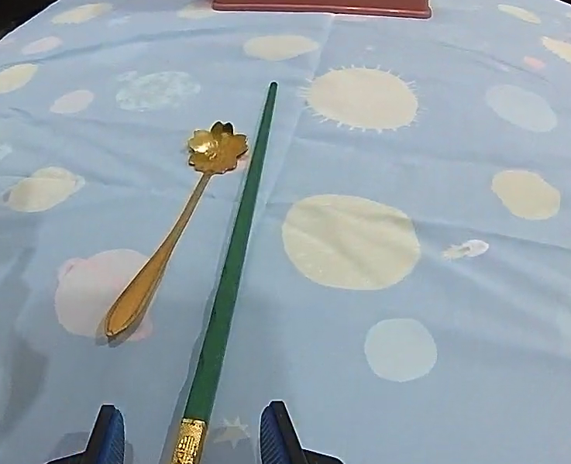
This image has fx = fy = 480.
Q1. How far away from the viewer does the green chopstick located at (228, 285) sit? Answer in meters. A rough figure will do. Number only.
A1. 0.17

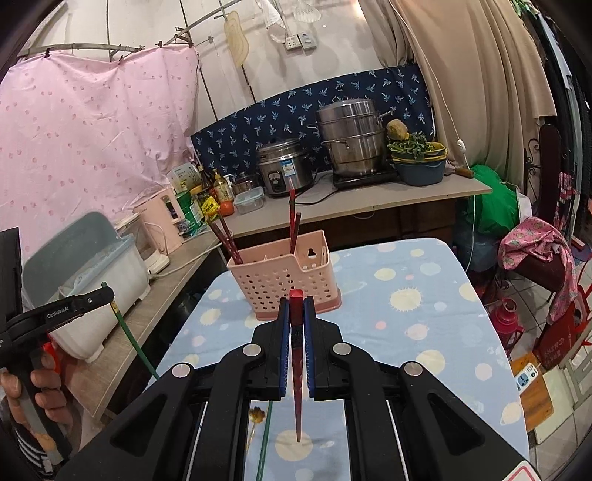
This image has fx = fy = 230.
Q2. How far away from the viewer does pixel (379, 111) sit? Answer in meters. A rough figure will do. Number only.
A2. 1.03

